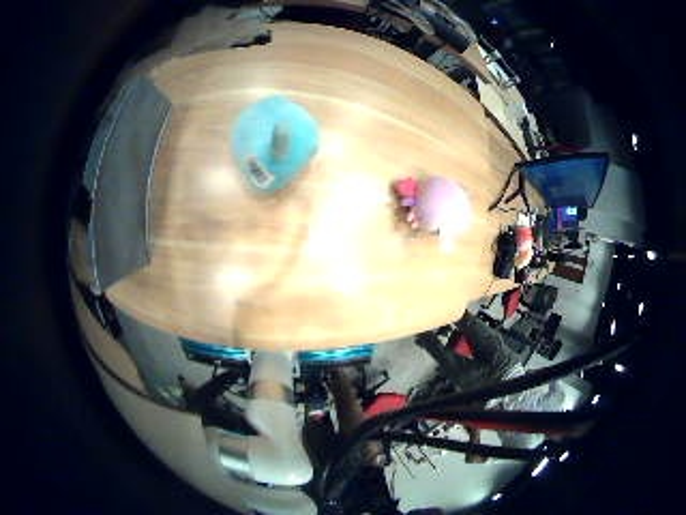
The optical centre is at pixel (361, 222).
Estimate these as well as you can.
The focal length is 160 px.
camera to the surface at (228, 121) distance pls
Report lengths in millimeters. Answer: 180
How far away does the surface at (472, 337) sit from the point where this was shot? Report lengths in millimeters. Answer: 804
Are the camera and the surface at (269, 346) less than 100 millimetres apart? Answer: no
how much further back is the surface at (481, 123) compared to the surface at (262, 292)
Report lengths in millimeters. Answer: 115
